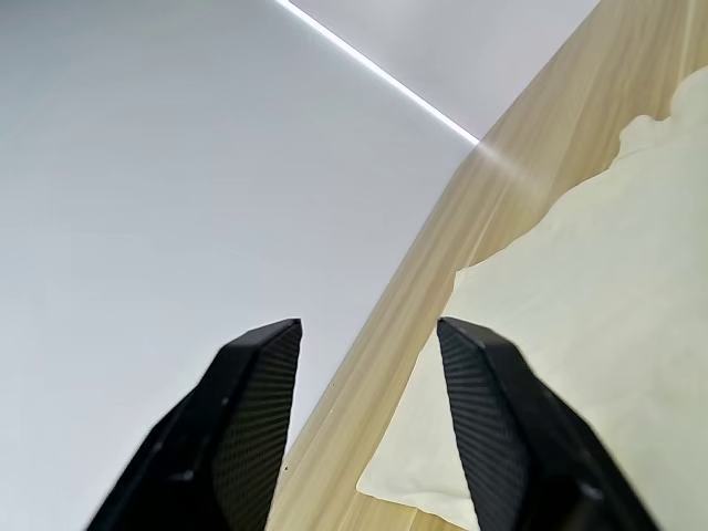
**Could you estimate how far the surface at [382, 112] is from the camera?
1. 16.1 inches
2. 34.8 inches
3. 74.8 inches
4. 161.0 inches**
2.

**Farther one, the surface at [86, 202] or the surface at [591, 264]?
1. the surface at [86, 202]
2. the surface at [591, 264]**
1.

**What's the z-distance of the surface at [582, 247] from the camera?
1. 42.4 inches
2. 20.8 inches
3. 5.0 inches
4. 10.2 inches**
4.

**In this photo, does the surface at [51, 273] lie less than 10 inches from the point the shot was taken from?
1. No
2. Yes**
1.

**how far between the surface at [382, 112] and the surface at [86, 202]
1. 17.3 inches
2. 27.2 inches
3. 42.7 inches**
2.

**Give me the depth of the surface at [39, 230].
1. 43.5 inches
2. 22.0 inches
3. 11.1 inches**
2.

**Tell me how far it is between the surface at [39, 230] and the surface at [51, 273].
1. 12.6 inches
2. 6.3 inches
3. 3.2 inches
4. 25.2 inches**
3.

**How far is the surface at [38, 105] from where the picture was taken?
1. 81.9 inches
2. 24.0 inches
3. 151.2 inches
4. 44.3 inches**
2.

